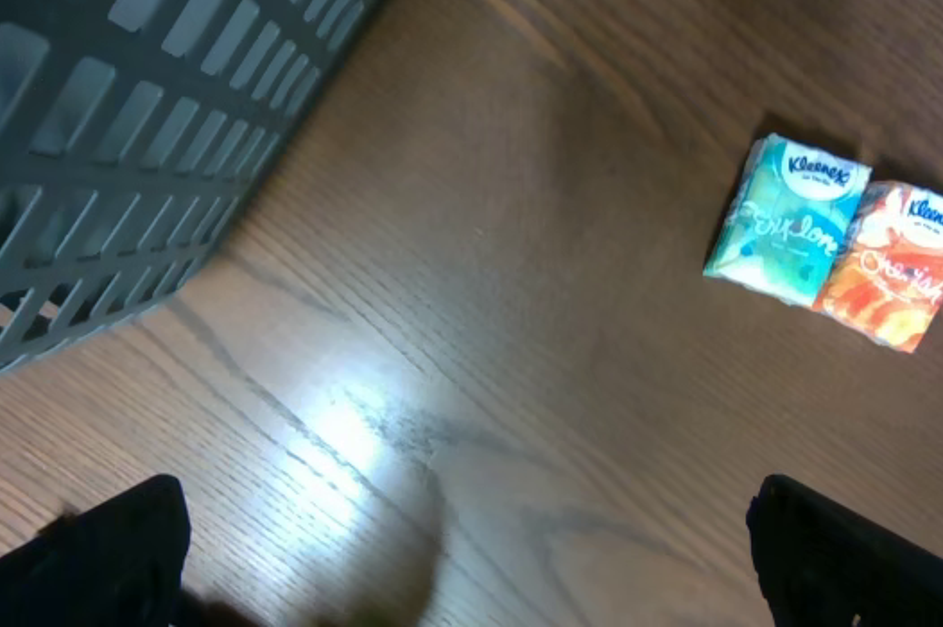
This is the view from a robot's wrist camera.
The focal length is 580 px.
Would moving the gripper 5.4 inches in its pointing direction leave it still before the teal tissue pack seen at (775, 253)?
yes
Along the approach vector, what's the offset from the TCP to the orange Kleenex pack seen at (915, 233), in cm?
19.5 centimetres
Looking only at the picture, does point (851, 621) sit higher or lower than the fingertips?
lower
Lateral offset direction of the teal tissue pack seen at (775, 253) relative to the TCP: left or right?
right
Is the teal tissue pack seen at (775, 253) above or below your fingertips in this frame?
above
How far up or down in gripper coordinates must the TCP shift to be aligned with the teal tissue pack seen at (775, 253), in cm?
down: 2.9 centimetres
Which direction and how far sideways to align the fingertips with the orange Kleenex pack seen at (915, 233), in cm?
right: 21.9 centimetres
